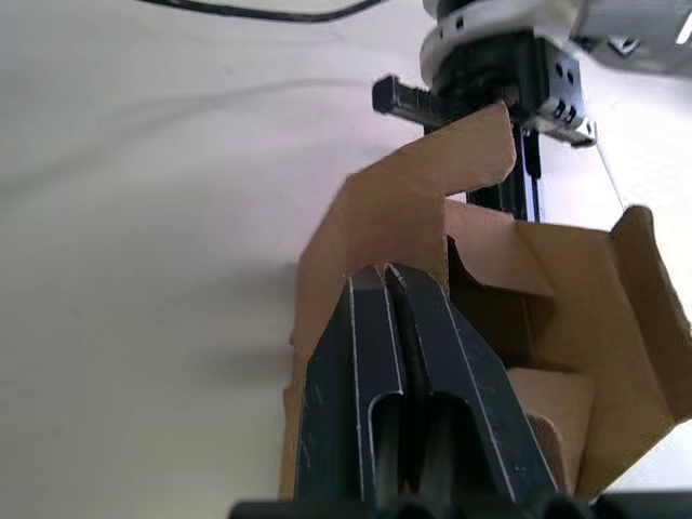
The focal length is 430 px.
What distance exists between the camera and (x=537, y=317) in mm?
130

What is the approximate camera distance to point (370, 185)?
118 mm

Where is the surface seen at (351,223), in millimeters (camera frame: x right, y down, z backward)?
(1, -10, -118)

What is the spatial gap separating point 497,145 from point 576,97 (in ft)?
0.337

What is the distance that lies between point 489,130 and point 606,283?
52 millimetres

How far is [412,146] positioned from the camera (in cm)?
11.4

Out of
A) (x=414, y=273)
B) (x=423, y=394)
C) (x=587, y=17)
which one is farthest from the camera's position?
(x=587, y=17)

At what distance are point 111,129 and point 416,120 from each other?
13.2cm

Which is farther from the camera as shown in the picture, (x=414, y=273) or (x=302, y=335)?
(x=302, y=335)

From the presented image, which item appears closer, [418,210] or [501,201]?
[418,210]

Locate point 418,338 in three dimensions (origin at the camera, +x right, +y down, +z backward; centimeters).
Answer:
(1.1, 1.3, -6.7)

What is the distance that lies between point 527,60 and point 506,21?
0.055 ft

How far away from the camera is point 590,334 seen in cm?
11.3

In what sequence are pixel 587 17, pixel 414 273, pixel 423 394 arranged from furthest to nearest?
pixel 587 17 → pixel 414 273 → pixel 423 394

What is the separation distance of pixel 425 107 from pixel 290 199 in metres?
0.073

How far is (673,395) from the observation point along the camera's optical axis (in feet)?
0.316

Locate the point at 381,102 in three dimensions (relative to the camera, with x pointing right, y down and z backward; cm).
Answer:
(1.3, -5.8, -15.6)

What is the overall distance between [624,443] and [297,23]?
0.781 ft

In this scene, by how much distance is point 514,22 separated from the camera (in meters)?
0.160

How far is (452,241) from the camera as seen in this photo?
119 mm

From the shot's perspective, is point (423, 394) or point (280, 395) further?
point (280, 395)

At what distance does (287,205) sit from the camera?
0.196 metres

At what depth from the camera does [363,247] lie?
4.51 inches
